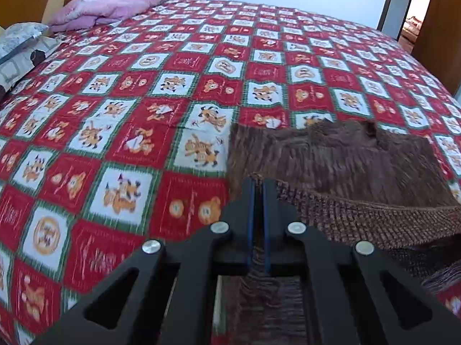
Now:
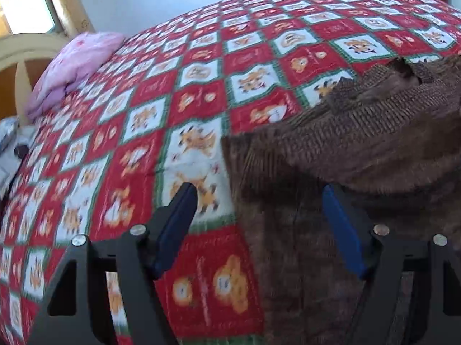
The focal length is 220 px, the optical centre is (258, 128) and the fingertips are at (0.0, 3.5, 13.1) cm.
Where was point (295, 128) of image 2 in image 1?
[281, 138]
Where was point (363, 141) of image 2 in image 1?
[318, 167]
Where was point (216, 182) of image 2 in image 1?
[219, 150]
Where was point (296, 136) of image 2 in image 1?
[279, 144]
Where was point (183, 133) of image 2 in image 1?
[203, 108]
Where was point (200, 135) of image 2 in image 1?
[215, 115]
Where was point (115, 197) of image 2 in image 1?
[138, 133]
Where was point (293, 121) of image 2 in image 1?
[281, 133]
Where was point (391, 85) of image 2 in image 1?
[355, 137]
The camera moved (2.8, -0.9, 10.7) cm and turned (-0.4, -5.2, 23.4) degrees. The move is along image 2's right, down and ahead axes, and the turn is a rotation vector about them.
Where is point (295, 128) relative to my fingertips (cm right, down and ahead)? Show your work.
In image 1: (281, 138)
Lens distortion: small
Corrected for the turn = (281, 138) rotated by (0.4, 5.2, -23.4) degrees = (303, 122)
Shift in x = 303 - 295 = 8 px, too small to triangulate
Depth by eye ≈ 21.6 cm
Right of the camera = (x - centre x) * depth / focal length = (295 - 258) * 21.6 / 220 = 3.6 cm
Down from the camera = (y - centre y) * depth / focal length = (128 - 128) * 21.6 / 220 = 0.0 cm
From the fingertips = (right, down, depth) - fingertips = (3.6, 0.0, 21.6) - (0.0, 3.5, 13.1) = (3.6, -3.5, 8.5) cm
Between the fingers? no
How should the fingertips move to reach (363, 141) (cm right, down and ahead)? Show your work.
In image 1: (318, 167)
Lens distortion: too large to triangulate
Depth by eye ≈ 17.2 cm
Right of the camera ≈ 9.0 cm
Down from the camera ≈ 1.1 cm
From the fingertips = (right, down, depth) - fingertips = (9.0, 1.1, 17.2) - (0.0, 3.5, 13.1) = (9.0, -2.4, 4.1) cm
Between the fingers? no
